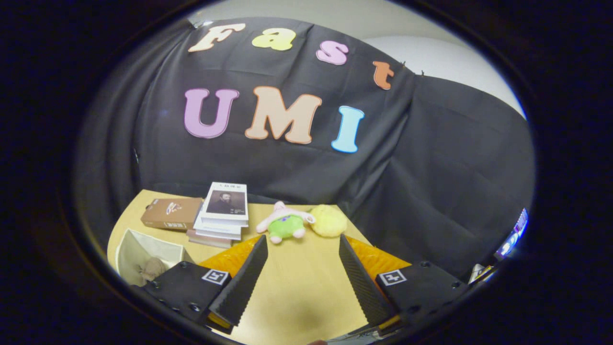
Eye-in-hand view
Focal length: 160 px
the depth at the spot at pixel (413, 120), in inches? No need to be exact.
35 inches.
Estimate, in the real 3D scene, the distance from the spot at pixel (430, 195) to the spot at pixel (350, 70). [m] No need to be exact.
1.01 metres.
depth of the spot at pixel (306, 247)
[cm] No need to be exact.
53 centimetres.
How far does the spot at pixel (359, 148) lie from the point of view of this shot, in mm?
933 millimetres.
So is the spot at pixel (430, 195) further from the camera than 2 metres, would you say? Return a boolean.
False
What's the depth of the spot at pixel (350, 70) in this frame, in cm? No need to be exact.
72 centimetres.
